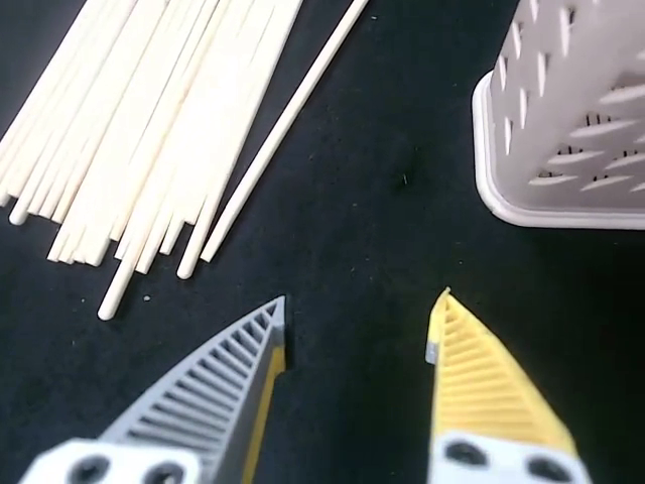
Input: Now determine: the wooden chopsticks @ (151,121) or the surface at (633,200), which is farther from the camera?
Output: The wooden chopsticks @ (151,121), by depth.
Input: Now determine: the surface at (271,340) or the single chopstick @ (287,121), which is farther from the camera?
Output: The single chopstick @ (287,121), by depth.
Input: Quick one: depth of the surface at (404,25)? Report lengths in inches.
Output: The camera is 8.3 inches from the surface at (404,25).
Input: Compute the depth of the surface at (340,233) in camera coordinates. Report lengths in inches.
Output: Its depth is about 7.1 inches.
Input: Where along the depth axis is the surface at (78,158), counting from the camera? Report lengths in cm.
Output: I'd estimate 20.2 centimeters.
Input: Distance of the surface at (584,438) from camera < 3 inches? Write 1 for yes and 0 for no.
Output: 0
